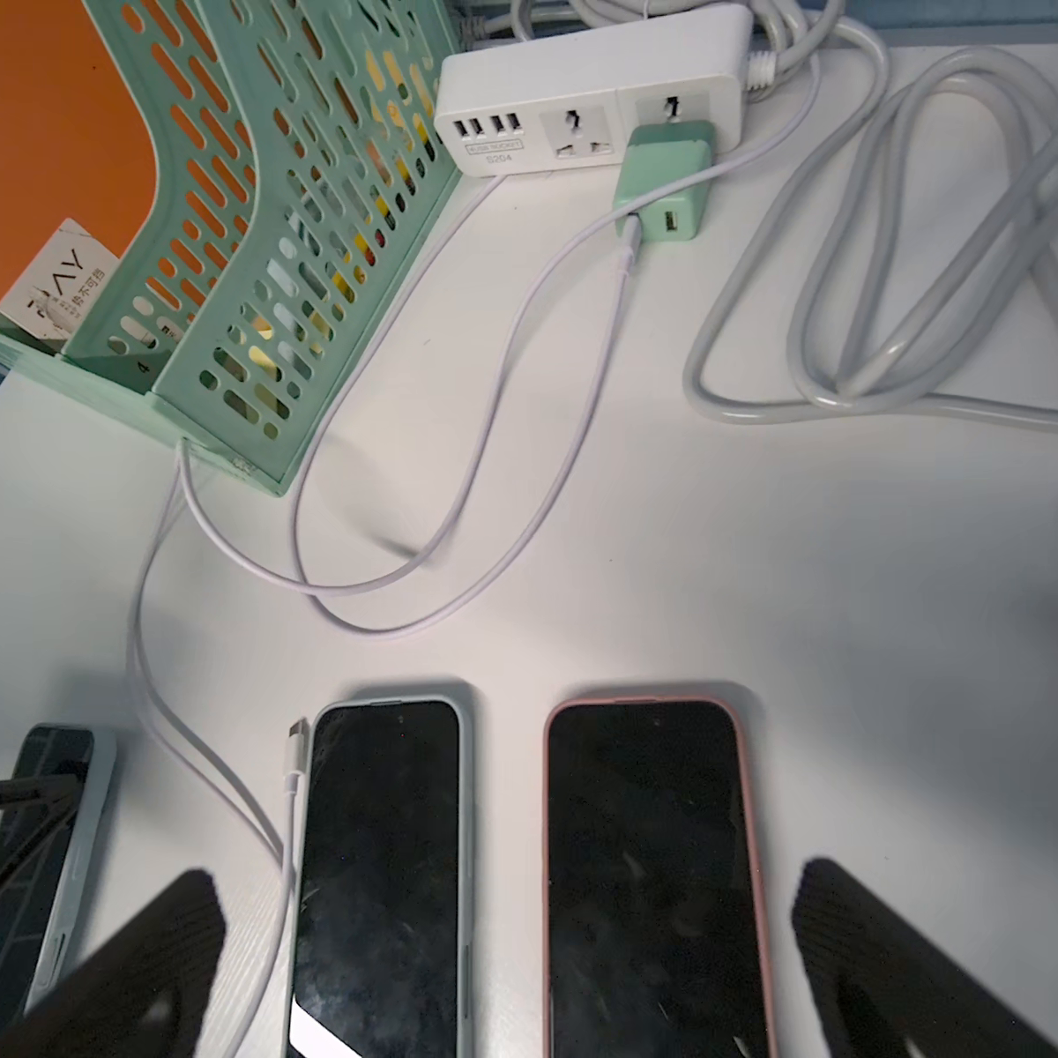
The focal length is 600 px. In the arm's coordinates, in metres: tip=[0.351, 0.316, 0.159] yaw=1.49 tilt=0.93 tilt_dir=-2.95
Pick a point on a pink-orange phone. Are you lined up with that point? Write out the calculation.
Pink-orange phone: pixel (650, 870)
Going straight down, the gripper lands at: (621, 856)
Gap right in the image ≈ 0.009 m
Gap up in the image ≈ -0.004 m
Image right, in the arm's axes = (cos(yaw), sin(yaw)) = (cos(1.49), sin(1.49)) = (0.081, 0.997)
Image up, in the arm's axes = (-sin(yaw), cos(yaw)) = (-0.997, 0.081)
Move = gap right * image right + gap up * image up = 0.009 * (0.081, 0.997) + (-0.004) * (-0.997, 0.081) = (0.005, 0.009) m
Goal = tip + move = (0.351, 0.316) + (0.005, 0.009) = (0.356, 0.325) m
Distance to move = sqrt(0.005^2 + 0.009^2) = 0.010 m
Lined up (within 0.02 m)? 0.010 < 0.02, so yes
